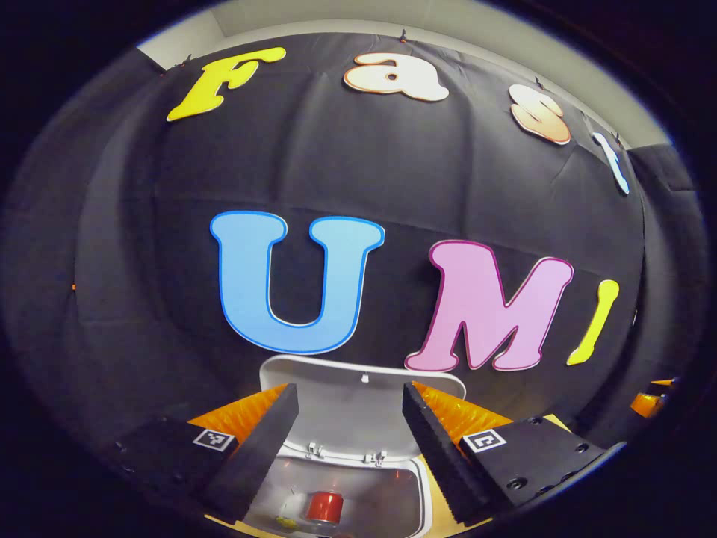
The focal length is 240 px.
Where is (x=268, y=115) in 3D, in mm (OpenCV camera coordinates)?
(-182, -362, 370)

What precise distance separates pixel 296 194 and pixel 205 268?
0.843ft

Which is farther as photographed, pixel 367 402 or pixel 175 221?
pixel 175 221

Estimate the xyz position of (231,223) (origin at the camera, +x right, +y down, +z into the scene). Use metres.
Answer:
(-0.239, -0.101, 0.400)

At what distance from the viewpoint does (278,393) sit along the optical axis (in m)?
0.119

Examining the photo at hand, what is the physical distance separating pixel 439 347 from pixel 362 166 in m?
0.414

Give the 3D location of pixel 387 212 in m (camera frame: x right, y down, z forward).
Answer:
(0.050, -0.111, 0.401)

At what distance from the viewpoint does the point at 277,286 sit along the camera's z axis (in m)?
0.426

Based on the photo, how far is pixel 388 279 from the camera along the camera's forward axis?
1.376 feet

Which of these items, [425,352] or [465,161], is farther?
[425,352]

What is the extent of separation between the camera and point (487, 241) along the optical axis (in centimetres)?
39.7

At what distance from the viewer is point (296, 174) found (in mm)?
392

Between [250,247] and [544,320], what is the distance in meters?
0.639

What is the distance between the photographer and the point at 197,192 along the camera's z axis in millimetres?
397

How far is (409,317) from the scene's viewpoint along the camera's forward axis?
42.8cm

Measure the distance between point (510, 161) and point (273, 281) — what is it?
54.9cm

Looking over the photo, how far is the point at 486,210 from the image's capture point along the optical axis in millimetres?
389

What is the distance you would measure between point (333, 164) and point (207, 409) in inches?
34.03

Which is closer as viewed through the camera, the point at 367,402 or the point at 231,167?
the point at 367,402

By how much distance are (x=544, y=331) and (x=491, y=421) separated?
505mm

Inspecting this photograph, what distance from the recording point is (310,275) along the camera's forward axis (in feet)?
1.376
